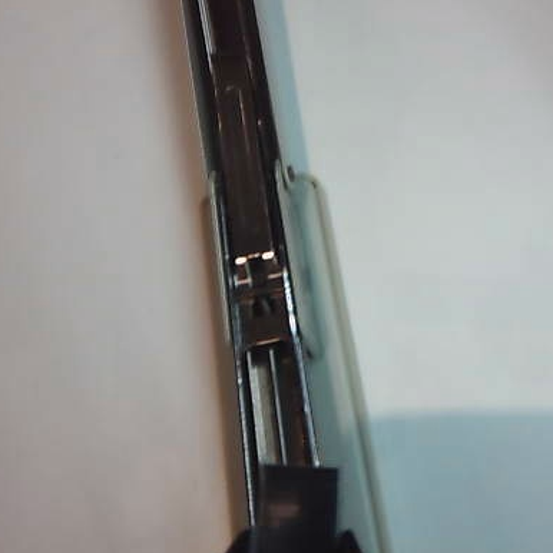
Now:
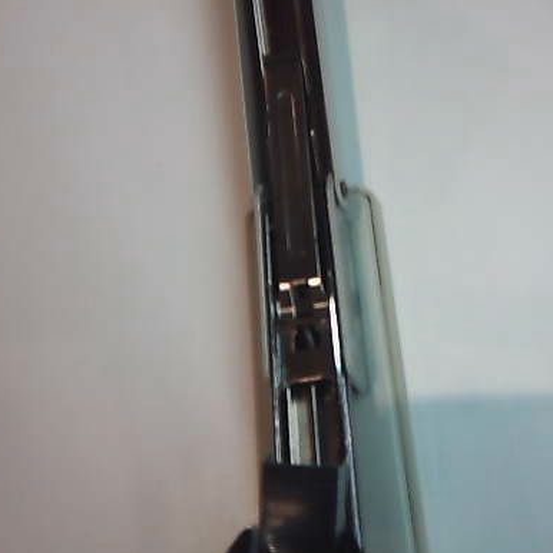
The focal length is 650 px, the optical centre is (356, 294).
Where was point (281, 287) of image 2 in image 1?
[237, 261]
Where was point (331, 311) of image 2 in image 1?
[285, 280]
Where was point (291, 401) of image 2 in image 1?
[252, 365]
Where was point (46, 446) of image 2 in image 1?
[16, 425]
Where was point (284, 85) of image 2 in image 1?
[231, 80]
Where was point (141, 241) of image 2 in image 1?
[99, 230]
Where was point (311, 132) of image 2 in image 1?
[259, 122]
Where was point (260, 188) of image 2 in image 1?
[213, 174]
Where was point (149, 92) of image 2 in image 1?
[100, 91]
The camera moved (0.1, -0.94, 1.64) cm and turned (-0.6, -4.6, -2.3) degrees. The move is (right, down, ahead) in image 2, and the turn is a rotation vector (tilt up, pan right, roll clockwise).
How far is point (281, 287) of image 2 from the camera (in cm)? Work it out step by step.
Match in image 1: (237, 261)
Lens distortion: small
With the camera's turn undone = (237, 261) rotated by (0.6, 4.6, 2.3) degrees = (292, 251)
Shift in y = 251 - 287 = -36 px
Pixels from centre = 251 - 294 = -43 px
Depth = (focal length * move down - pixels from centre * move ahead) / shift = (650 * (-0.94) - (-43) * 1.64) / (-36) = (-611 - (-70.52)) / (-36) = -540.48 / (-36) = 15.0 cm
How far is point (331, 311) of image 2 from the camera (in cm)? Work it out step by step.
Match in image 1: (285, 280)
Lens distortion: small
With the camera's turn undone = (285, 280) rotated by (0.6, 4.6, 2.3) degrees = (338, 272)
Shift in y = 272 - 311 = -39 px
Pixels from centre = 272 - 294 = -22 px
Depth = (focal length * move down - pixels from centre * move ahead) / shift = (650 * (-0.94) - (-22) * 1.64) / (-39) = (-611 - (-36.08)) / (-39) = -574.92 / (-39) = 14.7 cm
